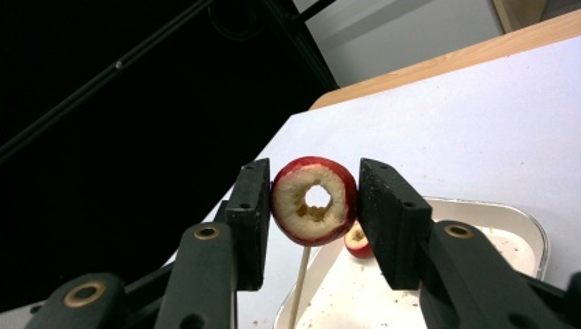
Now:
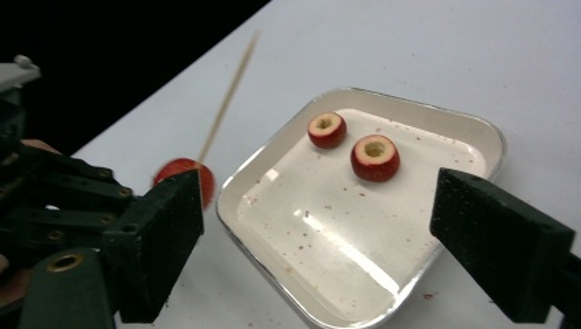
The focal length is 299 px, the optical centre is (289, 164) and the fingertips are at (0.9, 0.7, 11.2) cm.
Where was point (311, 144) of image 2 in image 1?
[352, 257]
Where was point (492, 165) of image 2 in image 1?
[539, 253]
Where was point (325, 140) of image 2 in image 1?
[364, 251]
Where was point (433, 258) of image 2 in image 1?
out of view
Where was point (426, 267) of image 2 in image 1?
out of view
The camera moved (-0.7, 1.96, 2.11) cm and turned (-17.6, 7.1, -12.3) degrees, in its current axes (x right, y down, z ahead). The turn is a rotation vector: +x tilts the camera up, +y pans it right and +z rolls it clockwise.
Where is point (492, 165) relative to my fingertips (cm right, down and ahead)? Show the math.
In image 1: (539, 253)
Lens distortion: small
With the camera's turn undone = (539, 253) rotated by (17.6, -7.1, 12.3) degrees = (458, 196)
Shift in x = 458 - 492 = -34 px
Pixels from centre = 458 - 289 = 169 px
Depth = (focal length · move right - pixels from centre · move ahead) / shift = (299 · (-0.7) - 169 · 2.11) / (-34) = (-209.3 - 356.59) / (-34) = -565.89 / (-34) = 16.6 cm
Right of the camera = (x - centre x) · depth / focal length = (492 - 289) · 16.6 / 299 = 11.3 cm
Down from the camera = (y - centre y) · depth / focal length = (165 - 164) · 16.6 / 299 = 0.1 cm
From the fingertips = (right, down, depth) - fingertips = (11.3, 0.1, 16.6) - (0.9, 0.7, 11.2) = (10.4, -0.6, 5.4) cm
Between the fingers? no
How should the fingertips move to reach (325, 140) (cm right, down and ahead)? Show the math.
In image 1: (364, 251)
Lens distortion: small
With the camera's turn undone = (364, 251) rotated by (17.6, -7.1, 12.3) degrees = (314, 166)
Shift in y = 166 - 140 = 26 px
Pixels from centre = 166 - 164 = 2 px
Depth = (focal length · move down - pixels from centre · move ahead) / shift = (299 · 1.96 - 2 · 2.11) / 26 = (586.04 - 4.22) / 26 = 581.82 / 26 = 22.4 cm
Right of the camera = (x - centre x) · depth / focal length = (325 - 289) · 22.4 / 299 = 2.7 cm
Down from the camera = (y - centre y) · depth / focal length = (140 - 164) · 22.4 / 299 = -1.8 cm
From the fingertips = (right, down, depth) - fingertips = (2.7, -1.8, 22.4) - (0.9, 0.7, 11.2) = (1.8, -2.5, 11.2) cm
Between the fingers? no
